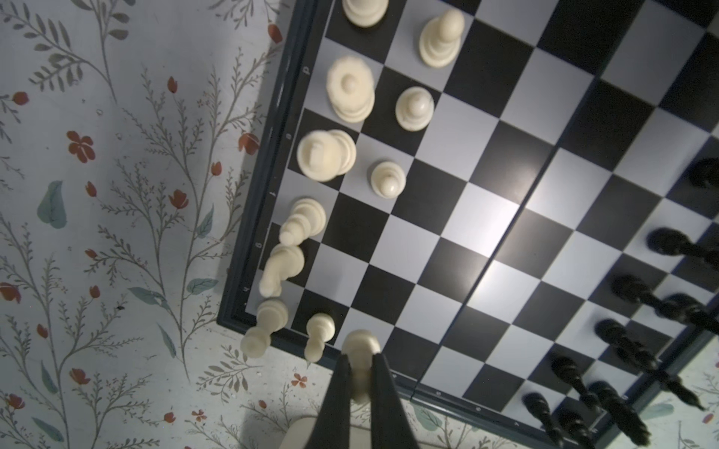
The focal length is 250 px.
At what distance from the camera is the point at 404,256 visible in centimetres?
13.1

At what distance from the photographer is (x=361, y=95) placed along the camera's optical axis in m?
0.074

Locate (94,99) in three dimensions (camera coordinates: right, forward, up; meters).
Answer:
(-0.147, 0.139, 0.065)

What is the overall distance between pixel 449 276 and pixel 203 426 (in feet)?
0.748

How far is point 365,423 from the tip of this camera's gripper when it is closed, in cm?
13.5

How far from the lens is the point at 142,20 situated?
5.00 inches

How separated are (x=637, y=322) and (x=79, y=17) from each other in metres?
0.325

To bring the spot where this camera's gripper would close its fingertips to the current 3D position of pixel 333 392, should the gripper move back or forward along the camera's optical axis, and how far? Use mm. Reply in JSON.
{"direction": "back", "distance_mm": 19}

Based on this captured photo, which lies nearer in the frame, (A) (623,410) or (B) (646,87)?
(B) (646,87)

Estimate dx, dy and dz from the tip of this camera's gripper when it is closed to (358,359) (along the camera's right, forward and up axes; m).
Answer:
(0.000, 0.000, 0.004)

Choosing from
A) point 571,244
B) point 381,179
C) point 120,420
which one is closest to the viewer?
point 381,179

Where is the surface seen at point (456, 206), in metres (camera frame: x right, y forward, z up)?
(0.047, 0.122, 0.008)

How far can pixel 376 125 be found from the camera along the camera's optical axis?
0.114 meters

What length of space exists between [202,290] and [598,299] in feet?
0.766

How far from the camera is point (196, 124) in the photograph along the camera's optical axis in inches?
5.49

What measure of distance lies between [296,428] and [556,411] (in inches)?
6.79

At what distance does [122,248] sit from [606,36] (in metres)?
0.273

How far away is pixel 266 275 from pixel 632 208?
16.9 cm

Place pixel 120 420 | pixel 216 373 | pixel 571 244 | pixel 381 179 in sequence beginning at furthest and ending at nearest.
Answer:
pixel 120 420 → pixel 216 373 → pixel 571 244 → pixel 381 179

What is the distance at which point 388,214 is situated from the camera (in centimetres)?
12.5

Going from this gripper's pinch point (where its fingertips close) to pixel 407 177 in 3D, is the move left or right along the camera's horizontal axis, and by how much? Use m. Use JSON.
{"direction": "right", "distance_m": 0.024}

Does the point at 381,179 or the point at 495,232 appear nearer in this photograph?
the point at 381,179

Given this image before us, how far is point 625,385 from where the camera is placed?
145 mm

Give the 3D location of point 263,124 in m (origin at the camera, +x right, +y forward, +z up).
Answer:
(-0.053, 0.137, 0.051)

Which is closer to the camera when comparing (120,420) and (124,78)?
(124,78)

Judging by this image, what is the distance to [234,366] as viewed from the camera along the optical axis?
186 millimetres

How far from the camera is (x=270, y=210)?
0.425 feet
